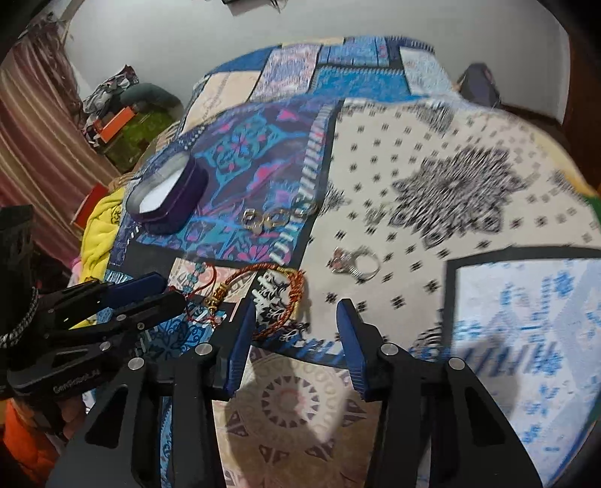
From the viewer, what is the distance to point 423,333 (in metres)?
0.09

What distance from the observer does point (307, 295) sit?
142 millimetres

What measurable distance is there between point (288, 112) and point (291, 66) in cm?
43.2

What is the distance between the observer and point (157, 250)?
19.8 centimetres

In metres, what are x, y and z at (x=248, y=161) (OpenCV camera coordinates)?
(-0.046, -0.088, 0.224)

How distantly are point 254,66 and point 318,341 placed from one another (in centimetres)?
74.8

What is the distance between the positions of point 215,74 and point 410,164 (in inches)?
27.65

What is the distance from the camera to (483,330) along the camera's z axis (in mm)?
68

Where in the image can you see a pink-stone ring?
[353,263]

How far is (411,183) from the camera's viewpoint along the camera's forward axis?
16.0 cm

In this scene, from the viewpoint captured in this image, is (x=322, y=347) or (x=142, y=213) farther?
(x=142, y=213)

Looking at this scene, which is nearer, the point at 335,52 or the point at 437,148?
the point at 437,148

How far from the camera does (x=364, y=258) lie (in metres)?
0.14

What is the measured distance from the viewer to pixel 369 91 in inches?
14.69

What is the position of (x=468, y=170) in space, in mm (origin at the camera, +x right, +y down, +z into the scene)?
(124, -55, 123)

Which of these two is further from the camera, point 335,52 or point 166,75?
point 166,75

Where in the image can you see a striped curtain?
[41, 124]

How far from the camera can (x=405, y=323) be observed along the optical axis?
3.94 inches

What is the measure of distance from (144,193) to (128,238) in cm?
5.9
